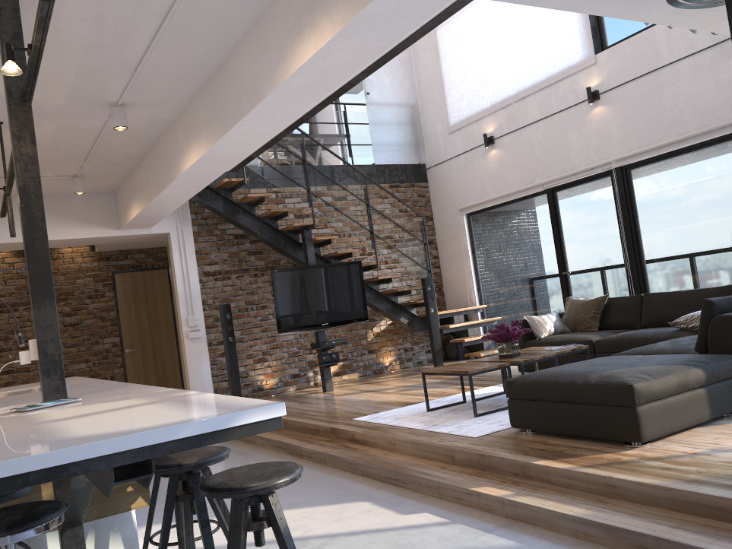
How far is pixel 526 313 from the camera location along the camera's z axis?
874 cm

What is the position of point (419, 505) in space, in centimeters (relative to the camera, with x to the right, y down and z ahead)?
(30, 129, 375)

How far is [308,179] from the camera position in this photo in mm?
7986

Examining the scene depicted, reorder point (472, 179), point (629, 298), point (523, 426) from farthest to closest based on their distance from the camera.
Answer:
1. point (472, 179)
2. point (629, 298)
3. point (523, 426)

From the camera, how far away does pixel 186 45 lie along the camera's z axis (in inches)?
162

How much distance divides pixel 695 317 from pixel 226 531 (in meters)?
4.18

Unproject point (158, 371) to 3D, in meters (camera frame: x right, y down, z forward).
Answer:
(-2.95, 1.38, 9.55)

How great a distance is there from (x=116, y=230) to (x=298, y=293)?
223cm

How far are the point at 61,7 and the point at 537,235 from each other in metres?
6.28

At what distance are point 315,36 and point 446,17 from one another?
126cm

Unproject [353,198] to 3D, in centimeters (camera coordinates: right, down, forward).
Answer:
(-16, -93, 832)

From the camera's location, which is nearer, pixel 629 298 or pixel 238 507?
pixel 238 507

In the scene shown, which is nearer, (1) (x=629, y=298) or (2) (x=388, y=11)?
(2) (x=388, y=11)

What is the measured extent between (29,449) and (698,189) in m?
6.54

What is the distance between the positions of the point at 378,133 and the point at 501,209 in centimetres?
213

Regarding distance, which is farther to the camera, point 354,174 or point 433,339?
point 354,174

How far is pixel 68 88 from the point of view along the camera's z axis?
4.52m

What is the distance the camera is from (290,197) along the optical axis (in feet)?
29.4

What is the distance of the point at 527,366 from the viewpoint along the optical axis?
699 cm

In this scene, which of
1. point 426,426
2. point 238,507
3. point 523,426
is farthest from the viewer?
point 426,426

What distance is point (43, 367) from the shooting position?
307cm

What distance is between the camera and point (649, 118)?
689 centimetres

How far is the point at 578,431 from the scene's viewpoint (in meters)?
3.86
